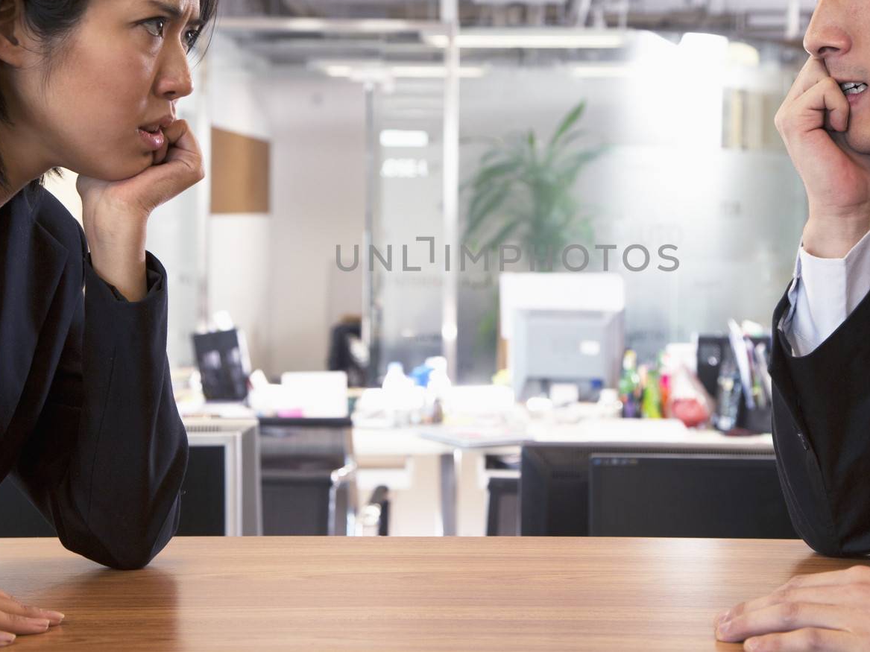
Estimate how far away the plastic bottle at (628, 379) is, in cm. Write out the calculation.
Opposite edges: (630, 349), (629, 418)
True size ≈ 29.3 cm
Size in the image = √((630 − 629)² + (418 − 349)²) = 69 px
Focal length ≈ 1080 px
Distance = focal length × true size ÷ size in the image = 1080 × 29.3 ÷ 69 = 458.6 cm
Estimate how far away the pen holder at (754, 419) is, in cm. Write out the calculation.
Opposite edges: (738, 417), (771, 417)
True size ≈ 12.9 cm
Size in the image = 771 − 738 = 33 px
Distance = focal length × true size ÷ size in the image = 1080 × 12.9 ÷ 33 = 422.2 cm
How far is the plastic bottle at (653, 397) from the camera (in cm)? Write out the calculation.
Opposite edges: (652, 369), (652, 418)
True size ≈ 20.8 cm
Size in the image = 418 − 369 = 49 px
Distance = focal length × true size ÷ size in the image = 1080 × 20.8 ÷ 49 = 458.4 cm
